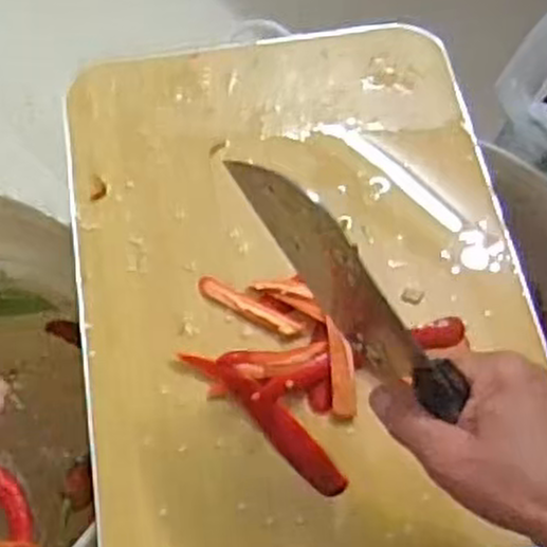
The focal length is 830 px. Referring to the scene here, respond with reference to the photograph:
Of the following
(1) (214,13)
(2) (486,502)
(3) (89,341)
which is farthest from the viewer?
(1) (214,13)

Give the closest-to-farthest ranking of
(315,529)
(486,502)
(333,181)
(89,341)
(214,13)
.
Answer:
(486,502), (315,529), (89,341), (333,181), (214,13)

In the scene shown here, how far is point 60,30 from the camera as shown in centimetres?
111.8

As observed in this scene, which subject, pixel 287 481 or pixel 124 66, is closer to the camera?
pixel 287 481

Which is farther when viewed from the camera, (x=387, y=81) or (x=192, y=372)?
(x=387, y=81)

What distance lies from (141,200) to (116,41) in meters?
0.605

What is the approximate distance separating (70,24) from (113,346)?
730mm

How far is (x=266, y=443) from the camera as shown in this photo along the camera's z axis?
1.646 ft

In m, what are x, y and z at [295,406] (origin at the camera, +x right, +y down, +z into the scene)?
(0.014, 0.084, 0.521)

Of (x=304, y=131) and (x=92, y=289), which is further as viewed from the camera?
(x=304, y=131)

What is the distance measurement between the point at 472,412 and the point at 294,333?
0.544 feet

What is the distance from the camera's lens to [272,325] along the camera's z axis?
537 millimetres

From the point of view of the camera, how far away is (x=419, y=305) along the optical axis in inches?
21.87

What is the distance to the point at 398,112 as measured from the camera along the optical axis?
623 millimetres

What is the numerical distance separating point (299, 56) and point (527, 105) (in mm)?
175

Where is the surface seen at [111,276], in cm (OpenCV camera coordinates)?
(-10.8, 0.2, 55.0)

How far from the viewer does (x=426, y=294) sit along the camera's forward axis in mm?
558

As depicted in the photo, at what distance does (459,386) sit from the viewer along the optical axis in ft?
1.290

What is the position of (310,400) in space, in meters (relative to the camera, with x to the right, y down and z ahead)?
(0.023, 0.079, 0.520)

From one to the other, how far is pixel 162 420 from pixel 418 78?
326 millimetres

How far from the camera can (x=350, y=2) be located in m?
1.383

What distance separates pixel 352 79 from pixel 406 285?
0.176 m

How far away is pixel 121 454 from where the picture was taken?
49.4 centimetres
